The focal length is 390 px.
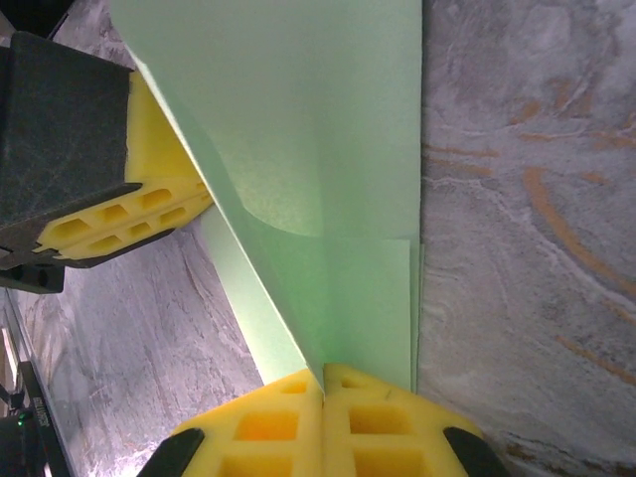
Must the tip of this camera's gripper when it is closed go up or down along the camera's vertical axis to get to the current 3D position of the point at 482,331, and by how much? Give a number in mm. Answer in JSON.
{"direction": "up", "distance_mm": 18}

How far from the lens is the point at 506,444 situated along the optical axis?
70mm

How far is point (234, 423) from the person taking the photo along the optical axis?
2.64 inches

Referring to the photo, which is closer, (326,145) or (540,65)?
(540,65)

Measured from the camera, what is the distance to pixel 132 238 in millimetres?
137

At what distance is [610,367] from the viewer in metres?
0.060

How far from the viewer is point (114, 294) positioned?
0.224 m

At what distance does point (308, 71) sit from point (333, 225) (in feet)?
0.129

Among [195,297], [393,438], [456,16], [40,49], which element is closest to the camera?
[393,438]

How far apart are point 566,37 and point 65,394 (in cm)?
36.7

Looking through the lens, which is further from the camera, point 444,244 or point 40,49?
point 40,49

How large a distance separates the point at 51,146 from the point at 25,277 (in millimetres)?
62

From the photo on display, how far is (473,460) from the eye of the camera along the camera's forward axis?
5.5 centimetres

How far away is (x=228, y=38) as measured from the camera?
0.100m

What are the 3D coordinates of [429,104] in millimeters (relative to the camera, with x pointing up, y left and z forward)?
(29, -24, 84)

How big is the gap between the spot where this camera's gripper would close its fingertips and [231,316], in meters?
0.054

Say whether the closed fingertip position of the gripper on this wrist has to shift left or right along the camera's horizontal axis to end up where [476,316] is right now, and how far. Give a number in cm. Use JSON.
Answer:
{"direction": "right", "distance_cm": 3.0}

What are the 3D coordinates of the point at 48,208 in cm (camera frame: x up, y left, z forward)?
(0.8, 6.8, 9.7)

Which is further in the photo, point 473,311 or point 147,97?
point 147,97

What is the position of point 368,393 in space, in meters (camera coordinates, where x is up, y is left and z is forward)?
(-0.030, -0.010, 0.076)

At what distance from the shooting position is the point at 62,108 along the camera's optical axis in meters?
0.104

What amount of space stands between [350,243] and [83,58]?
92mm

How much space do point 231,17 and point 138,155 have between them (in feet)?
0.144

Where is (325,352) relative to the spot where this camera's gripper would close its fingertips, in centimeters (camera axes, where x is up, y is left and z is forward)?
(0.7, 0.0, 0.5)

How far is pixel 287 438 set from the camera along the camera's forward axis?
7.3 centimetres

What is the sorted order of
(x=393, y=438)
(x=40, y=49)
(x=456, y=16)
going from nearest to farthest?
(x=393, y=438)
(x=456, y=16)
(x=40, y=49)

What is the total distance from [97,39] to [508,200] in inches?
12.11
